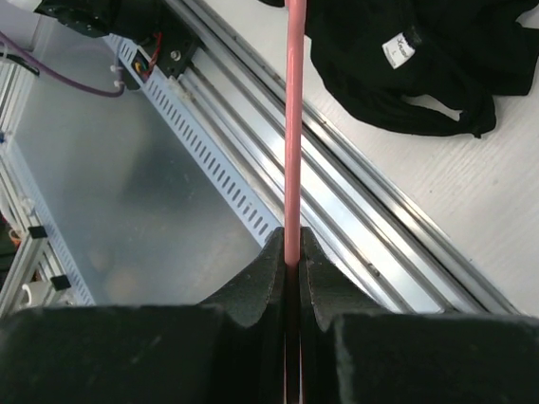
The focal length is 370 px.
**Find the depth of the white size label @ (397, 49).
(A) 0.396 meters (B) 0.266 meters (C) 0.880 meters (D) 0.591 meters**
B

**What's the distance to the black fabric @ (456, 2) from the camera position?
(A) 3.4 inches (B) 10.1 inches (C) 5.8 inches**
B

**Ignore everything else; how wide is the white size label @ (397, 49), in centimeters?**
1.8 centimeters

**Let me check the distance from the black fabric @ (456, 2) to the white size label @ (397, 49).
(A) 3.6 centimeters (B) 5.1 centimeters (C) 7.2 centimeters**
B

